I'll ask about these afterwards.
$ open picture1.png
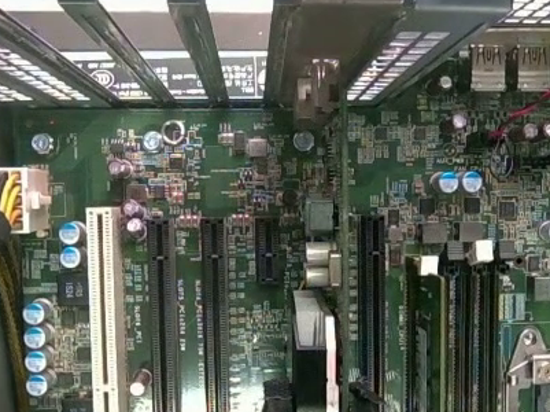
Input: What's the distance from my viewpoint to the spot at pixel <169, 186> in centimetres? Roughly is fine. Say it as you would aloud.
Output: Twenty-one centimetres
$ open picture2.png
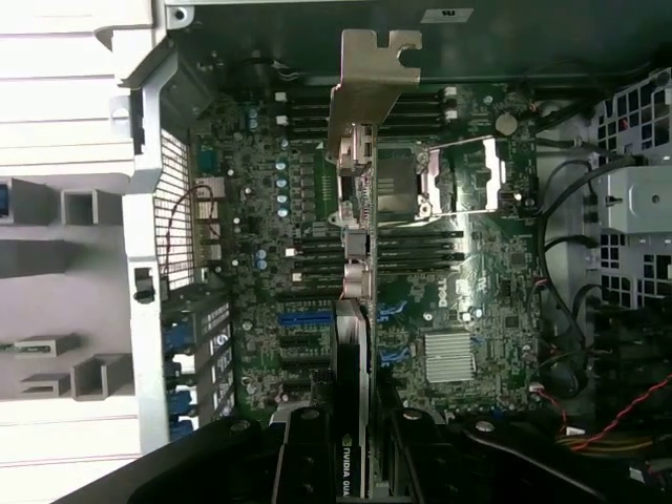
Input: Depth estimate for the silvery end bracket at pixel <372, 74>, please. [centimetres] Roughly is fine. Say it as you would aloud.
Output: Twelve centimetres
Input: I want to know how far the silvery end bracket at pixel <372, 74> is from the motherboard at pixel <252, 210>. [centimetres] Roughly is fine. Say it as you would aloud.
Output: Twenty-seven centimetres
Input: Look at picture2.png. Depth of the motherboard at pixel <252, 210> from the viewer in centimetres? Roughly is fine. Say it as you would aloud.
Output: Thirty-seven centimetres
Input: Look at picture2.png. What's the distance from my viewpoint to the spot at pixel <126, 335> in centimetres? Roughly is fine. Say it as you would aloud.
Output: Thirty-nine centimetres
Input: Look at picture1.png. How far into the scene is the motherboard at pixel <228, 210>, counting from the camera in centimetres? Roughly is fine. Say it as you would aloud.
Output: Twenty-one centimetres
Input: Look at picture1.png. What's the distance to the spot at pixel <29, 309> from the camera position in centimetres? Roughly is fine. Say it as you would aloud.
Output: Twenty centimetres
